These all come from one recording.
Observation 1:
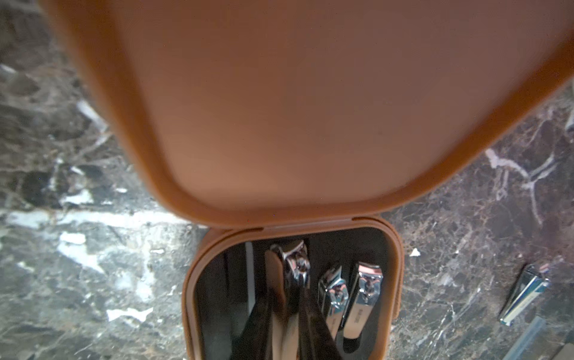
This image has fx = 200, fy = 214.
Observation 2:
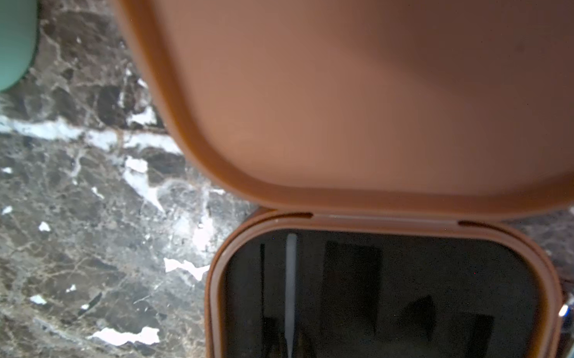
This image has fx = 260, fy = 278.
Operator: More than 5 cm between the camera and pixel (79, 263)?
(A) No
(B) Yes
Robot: B
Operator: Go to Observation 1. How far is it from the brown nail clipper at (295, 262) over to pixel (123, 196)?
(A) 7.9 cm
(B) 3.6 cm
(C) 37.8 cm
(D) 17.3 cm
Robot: A
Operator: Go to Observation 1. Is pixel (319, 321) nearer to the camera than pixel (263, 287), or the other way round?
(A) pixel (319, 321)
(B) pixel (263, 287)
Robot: A
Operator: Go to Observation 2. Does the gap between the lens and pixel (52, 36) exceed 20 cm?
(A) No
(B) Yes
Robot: A
